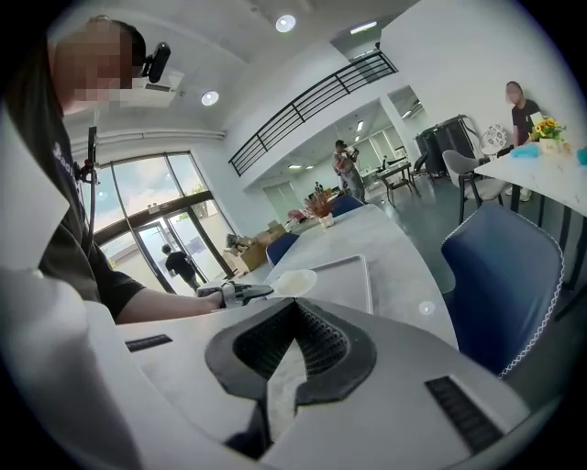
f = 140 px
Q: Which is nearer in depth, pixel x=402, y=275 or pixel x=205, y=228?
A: Pixel x=402, y=275
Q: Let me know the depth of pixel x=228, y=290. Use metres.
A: Approx. 0.3 m
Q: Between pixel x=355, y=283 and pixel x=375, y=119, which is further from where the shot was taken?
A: Pixel x=375, y=119
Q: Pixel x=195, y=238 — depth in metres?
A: Approx. 3.3 m
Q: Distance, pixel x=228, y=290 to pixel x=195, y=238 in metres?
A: Approx. 4.0 m
